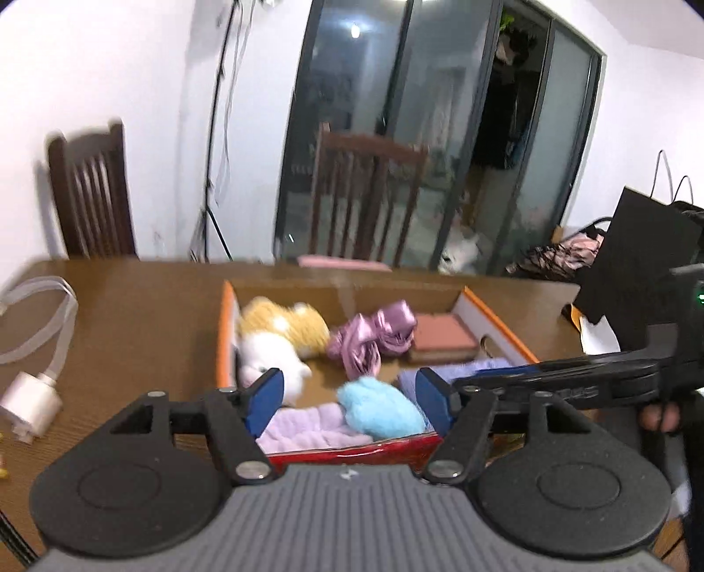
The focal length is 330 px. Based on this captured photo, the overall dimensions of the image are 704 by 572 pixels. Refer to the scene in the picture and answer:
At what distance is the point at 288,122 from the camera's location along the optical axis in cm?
158.4

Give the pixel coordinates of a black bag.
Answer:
(638, 255)

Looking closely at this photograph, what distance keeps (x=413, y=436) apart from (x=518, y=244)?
8.860 ft

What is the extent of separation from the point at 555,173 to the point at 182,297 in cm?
277.8

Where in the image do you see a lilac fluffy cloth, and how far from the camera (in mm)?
(308,429), 250 mm

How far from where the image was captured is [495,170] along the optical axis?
8.094 ft

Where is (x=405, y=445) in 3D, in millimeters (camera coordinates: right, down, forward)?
(40, 112, 222)

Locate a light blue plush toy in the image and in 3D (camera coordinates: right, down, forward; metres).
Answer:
(381, 407), at (0.026, 0.098, 0.271)

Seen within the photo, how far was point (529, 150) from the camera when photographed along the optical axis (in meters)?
2.018

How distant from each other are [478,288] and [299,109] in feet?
5.053

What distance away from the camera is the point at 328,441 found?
237 millimetres

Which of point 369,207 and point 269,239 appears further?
point 269,239

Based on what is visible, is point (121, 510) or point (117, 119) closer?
point (121, 510)

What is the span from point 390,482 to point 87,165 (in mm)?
867

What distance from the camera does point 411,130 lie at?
6.127ft

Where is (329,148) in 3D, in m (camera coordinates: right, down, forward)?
(-0.076, -0.510, 1.080)

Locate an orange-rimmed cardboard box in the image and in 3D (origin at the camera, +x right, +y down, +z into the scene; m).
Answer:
[497, 324], at (0.190, 0.039, 0.394)

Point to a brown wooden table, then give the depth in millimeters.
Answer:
(132, 317), 371 millimeters

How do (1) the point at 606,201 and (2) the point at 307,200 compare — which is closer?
(2) the point at 307,200

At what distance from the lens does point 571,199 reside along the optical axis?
2254 millimetres

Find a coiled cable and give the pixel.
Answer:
(31, 396)

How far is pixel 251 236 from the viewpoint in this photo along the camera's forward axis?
1861 millimetres

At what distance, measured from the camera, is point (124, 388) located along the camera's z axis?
10.82 inches
